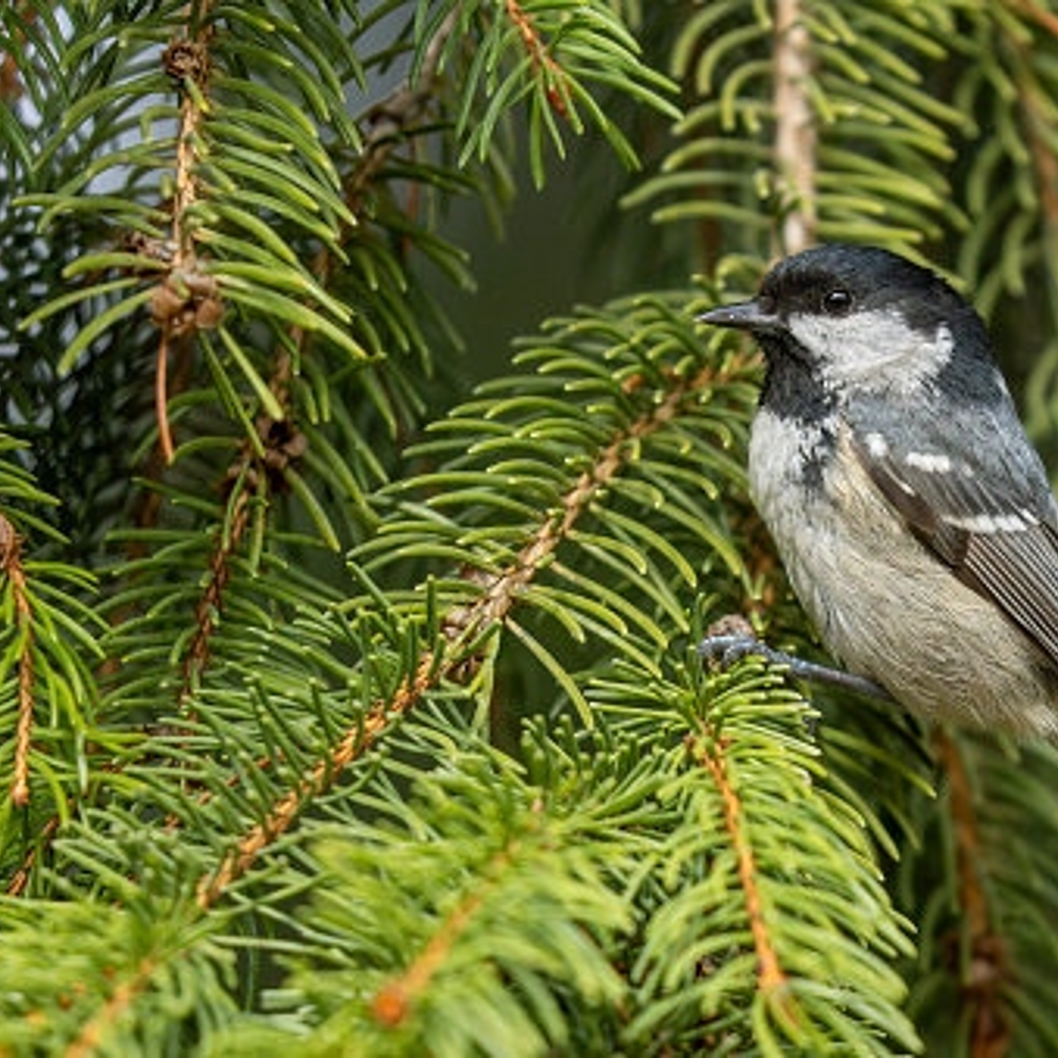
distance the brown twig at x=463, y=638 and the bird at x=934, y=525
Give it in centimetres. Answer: 8.3 cm
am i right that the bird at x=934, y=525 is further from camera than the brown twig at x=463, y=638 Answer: yes
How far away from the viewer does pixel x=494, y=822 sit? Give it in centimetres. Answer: 18.9 cm
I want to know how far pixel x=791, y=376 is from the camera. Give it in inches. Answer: 11.2 in
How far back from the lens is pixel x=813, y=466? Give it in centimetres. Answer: 27.8 cm
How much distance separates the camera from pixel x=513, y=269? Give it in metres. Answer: 0.332 m
